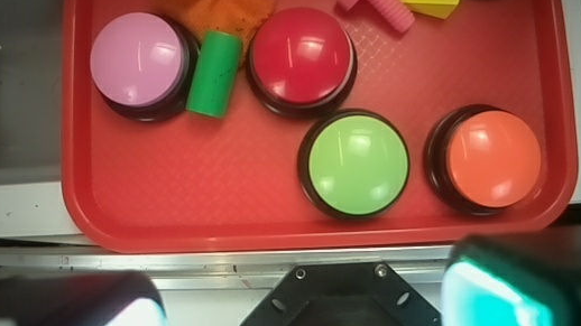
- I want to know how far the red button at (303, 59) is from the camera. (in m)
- About 0.262 meters
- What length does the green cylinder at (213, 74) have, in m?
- About 0.059 meters
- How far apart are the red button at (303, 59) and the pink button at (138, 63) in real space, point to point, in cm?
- About 11.9 centimeters
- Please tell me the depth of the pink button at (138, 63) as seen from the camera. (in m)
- About 0.263 meters
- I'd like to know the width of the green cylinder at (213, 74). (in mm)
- About 28 millimeters
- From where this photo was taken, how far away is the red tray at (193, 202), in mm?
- About 287 millimeters
